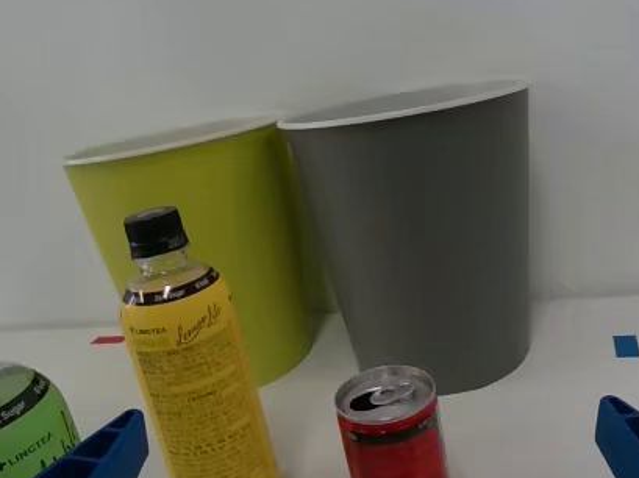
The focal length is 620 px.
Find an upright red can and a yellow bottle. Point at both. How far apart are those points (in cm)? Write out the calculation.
Upright red can: pixel (397, 474), depth ~ 29.9 cm
Yellow bottle: pixel (200, 399), depth ~ 33.8 cm
Offset across the image ~ 11.1 cm
Depth offset = 33.8 - 29.9 = 3.9 cm
Total distance = sqrt(offset across the image**2 + depth offset**2) = sqrt(11.1**2 + 3.9**2) = 11.8 cm
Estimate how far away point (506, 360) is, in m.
0.499
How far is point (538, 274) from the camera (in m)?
0.625
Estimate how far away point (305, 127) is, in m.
0.437
